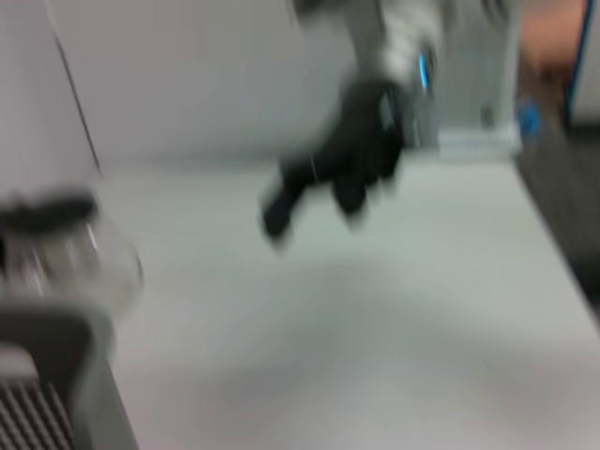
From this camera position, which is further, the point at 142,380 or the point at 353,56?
the point at 353,56

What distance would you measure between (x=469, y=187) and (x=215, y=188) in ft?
1.030

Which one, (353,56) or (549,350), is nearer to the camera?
(549,350)

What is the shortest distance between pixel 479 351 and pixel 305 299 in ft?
0.533

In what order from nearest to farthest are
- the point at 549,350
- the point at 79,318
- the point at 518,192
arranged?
1. the point at 79,318
2. the point at 549,350
3. the point at 518,192

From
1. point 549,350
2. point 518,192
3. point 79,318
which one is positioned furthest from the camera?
point 518,192

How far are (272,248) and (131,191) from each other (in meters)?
0.240

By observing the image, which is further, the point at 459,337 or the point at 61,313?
the point at 459,337

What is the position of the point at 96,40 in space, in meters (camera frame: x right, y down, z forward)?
(-0.253, -0.241, 0.740)

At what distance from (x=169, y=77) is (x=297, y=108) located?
17.9 centimetres

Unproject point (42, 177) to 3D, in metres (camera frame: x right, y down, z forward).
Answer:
(-0.299, -0.061, 0.688)

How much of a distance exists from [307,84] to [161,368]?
1.486ft

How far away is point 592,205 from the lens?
1761 millimetres

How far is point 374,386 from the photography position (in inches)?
17.90

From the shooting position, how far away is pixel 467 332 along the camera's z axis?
493 millimetres

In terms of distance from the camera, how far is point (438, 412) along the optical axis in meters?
0.430

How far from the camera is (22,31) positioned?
65.9 cm

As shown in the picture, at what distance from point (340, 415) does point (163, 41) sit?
532 millimetres

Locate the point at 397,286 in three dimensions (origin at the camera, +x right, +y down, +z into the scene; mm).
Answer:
(100, 56, 550)

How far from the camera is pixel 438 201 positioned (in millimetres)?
663

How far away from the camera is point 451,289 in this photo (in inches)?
21.19

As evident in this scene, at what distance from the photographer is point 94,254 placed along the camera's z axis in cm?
56.8

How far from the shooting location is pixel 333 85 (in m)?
0.787
